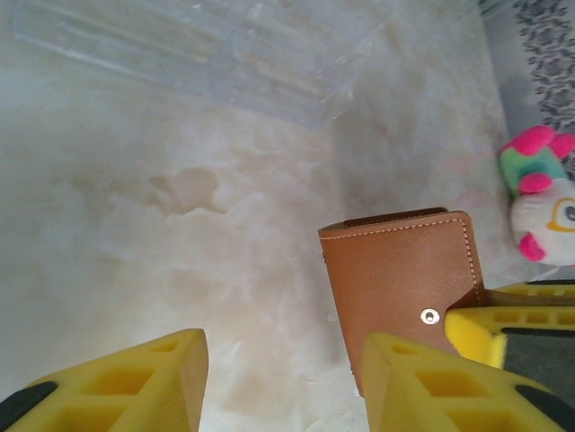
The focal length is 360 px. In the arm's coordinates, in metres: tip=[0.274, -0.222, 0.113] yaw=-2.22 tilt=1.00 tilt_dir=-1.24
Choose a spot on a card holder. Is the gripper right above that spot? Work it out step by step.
Card holder: pixel (400, 270)
Spot straight below the gripper: (144, 341)
Offset right in the image: about 0.098 m
Offset up in the image: about 0.035 m
Image right, in the arm's axes = (cos(yaw), sin(yaw)) = (cos(-2.22), sin(-2.22)) = (-0.605, -0.797)
Image up, in the arm's axes = (-sin(yaw), cos(yaw)) = (0.797, -0.605)
Move = offset right * image right + offset up * image up = 0.098 * (-0.605, -0.797) + 0.035 * (0.797, -0.605) = (-0.031, -0.099) m
Target = tip + move = (0.274, -0.222) + (-0.031, -0.099) = (0.243, -0.321) m
Length of the move = sqrt((-0.031)^2 + (-0.099)^2) = 0.104 m
Lined up (within 0.02 m)? 0.104 >= 0.02, so no
